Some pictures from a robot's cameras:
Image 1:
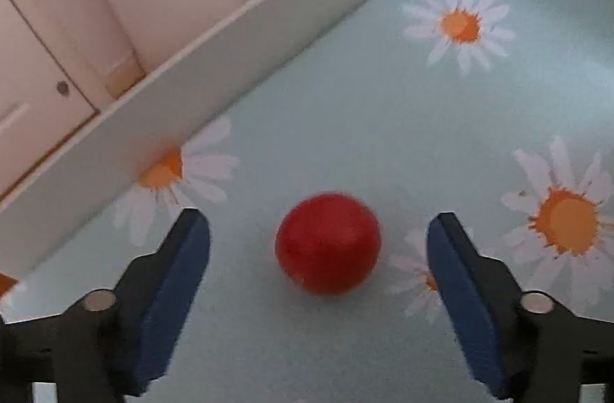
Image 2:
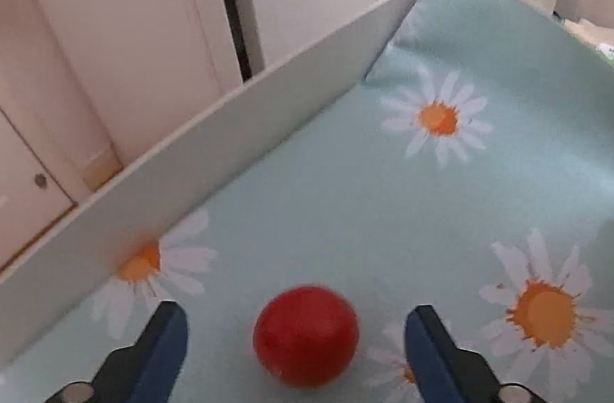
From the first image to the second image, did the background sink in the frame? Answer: yes
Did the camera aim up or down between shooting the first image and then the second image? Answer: up
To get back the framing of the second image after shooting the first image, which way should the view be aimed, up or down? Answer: up
